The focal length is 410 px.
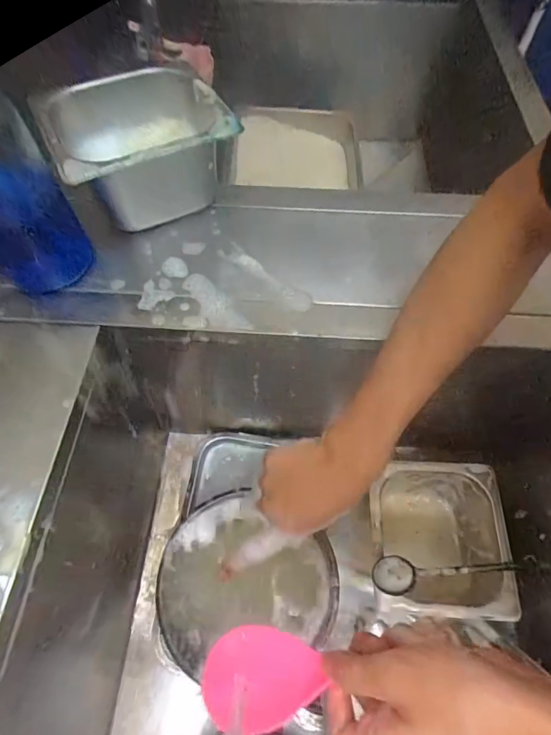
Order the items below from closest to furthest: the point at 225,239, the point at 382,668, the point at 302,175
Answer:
the point at 382,668, the point at 225,239, the point at 302,175

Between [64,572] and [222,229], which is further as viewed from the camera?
[64,572]

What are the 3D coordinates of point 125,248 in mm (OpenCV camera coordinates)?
(-170, -135, 463)

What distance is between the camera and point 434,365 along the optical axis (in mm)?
332

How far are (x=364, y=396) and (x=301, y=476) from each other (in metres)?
0.096

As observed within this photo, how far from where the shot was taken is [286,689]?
0.961 feet

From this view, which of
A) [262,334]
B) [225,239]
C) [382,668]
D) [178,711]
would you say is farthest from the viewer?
[178,711]

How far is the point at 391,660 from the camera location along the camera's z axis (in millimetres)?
261

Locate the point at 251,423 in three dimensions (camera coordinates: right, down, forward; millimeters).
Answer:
(-36, 86, 627)

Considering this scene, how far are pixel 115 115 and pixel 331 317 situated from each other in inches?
14.23

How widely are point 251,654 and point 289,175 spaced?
1.156 m

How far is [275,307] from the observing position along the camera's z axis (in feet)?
1.384

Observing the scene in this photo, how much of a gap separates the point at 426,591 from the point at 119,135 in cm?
69.9

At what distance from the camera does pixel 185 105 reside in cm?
51.4

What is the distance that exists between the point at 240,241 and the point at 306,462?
0.262 meters

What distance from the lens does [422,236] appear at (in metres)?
0.463

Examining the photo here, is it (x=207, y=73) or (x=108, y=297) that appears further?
(x=207, y=73)

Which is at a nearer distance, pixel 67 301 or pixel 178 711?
pixel 67 301

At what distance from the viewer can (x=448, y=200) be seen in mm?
494

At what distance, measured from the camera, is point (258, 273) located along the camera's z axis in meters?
0.442

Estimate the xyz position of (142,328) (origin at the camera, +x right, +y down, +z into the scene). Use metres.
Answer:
(-0.134, -0.040, 0.412)

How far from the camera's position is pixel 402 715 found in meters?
0.247

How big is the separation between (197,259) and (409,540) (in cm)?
48.3
